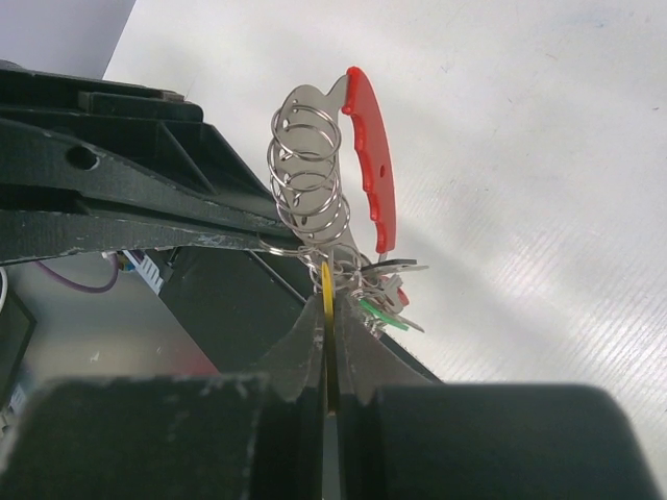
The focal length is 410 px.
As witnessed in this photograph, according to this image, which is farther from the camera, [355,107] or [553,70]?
[553,70]

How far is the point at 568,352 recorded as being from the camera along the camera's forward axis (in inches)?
11.79

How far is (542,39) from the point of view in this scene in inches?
12.76

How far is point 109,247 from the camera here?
6.00 inches

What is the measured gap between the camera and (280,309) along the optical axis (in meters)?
0.430

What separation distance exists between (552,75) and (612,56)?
0.129 feet

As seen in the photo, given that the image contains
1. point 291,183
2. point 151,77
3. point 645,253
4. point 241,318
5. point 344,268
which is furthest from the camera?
point 151,77

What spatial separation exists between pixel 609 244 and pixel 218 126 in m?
0.430

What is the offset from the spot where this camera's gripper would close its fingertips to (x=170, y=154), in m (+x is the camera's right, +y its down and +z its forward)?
(-0.067, -0.059, 0.018)

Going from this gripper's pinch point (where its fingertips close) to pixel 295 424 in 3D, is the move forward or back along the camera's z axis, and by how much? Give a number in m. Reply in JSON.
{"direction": "back", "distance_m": 0.103}

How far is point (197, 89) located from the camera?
1.728ft

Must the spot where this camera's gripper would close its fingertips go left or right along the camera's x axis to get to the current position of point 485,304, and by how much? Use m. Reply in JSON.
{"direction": "right", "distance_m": 0.124}

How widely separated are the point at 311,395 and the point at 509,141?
32.7 centimetres

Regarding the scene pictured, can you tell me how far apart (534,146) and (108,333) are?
22.72 inches

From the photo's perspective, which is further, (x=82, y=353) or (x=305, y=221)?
(x=82, y=353)

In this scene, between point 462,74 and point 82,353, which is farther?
point 82,353

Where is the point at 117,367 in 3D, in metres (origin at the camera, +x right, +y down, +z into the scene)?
(-0.300, 0.155, 0.557)

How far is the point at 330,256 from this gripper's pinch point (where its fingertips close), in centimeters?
1.7

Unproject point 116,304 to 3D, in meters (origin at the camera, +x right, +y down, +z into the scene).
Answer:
(-0.309, 0.070, 0.572)

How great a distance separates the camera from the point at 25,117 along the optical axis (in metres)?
0.136

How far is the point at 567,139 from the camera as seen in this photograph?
0.310 m

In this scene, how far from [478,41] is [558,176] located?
0.456ft

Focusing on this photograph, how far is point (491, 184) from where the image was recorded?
0.336 meters

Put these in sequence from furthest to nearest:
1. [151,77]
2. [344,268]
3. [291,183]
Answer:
[151,77]
[344,268]
[291,183]

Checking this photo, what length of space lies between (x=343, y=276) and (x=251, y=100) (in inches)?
15.00

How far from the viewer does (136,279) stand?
55.6 cm

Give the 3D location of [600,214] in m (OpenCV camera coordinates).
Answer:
(0.195, -0.030, 0.296)
